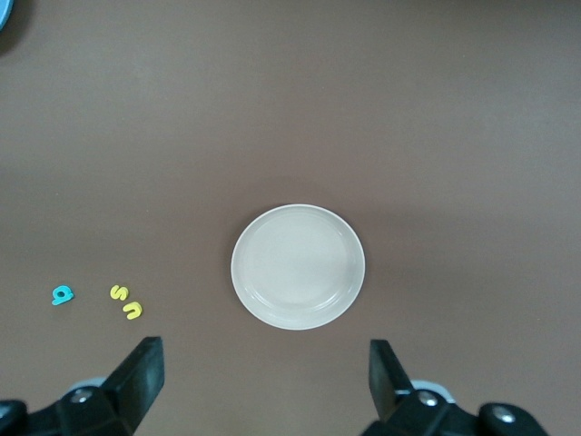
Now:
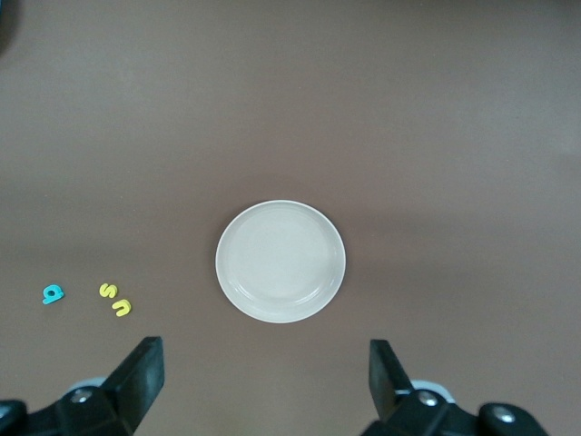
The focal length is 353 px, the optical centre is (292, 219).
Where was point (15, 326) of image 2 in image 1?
[24, 327]
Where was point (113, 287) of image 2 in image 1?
[125, 289]
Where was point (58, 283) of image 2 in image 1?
[68, 284]
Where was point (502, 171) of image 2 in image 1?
[530, 178]
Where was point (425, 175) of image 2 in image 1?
[450, 181]
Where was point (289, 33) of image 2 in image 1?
[313, 30]
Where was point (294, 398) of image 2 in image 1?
[307, 406]
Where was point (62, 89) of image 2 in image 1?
[76, 84]
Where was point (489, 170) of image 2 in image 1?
[517, 177]
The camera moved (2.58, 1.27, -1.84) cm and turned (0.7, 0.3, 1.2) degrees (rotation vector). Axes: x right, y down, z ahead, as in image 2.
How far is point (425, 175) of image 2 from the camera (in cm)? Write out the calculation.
In image 1: (450, 181)
Lens distortion: small
Without the rotation = (450, 181) rotated by (-0.7, -0.3, -1.2) degrees = (447, 182)
Shift in x = 447 - 425 = 22 px
Pixels from centre = 447 - 292 = 155 px
Depth = (focal length * move right - pixels from centre * move ahead) / shift = (353 * 2.58 - 155 * (-1.84)) / 22 = (910.74 - (-285.2)) / 22 = 1195.94 / 22 = 54.4 cm
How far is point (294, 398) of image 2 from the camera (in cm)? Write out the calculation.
In image 1: (307, 406)
Lens distortion: small
Without the rotation = (307, 406) rotated by (-0.7, -0.3, -1.2) degrees = (309, 411)
Shift in x = 309 - 294 = 15 px
Pixels from centre = 309 - 292 = 17 px
Depth = (focal length * move right - pixels from centre * move ahead) / shift = (353 * 2.58 - 17 * (-1.84)) / 15 = (910.74 - (-31.28)) / 15 = 942.02 / 15 = 62.8 cm
